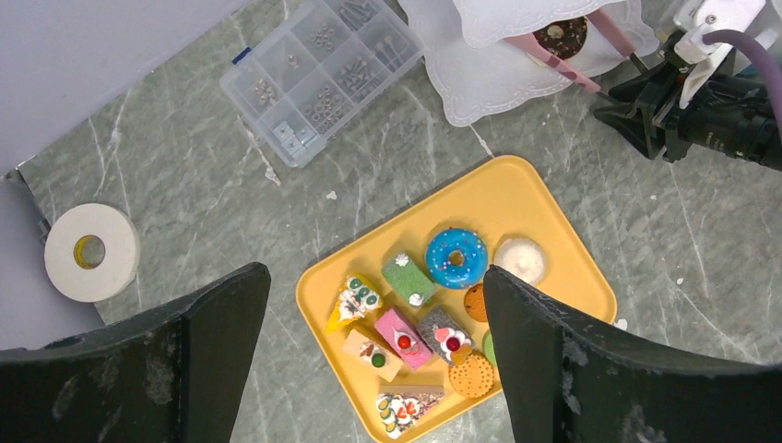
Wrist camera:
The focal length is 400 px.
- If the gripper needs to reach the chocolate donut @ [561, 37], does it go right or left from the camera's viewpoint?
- Right
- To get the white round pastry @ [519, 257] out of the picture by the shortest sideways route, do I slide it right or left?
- Right
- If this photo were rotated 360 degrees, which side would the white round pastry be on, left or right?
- Right
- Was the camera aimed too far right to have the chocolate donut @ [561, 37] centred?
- No
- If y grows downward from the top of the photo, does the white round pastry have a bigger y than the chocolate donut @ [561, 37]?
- Yes
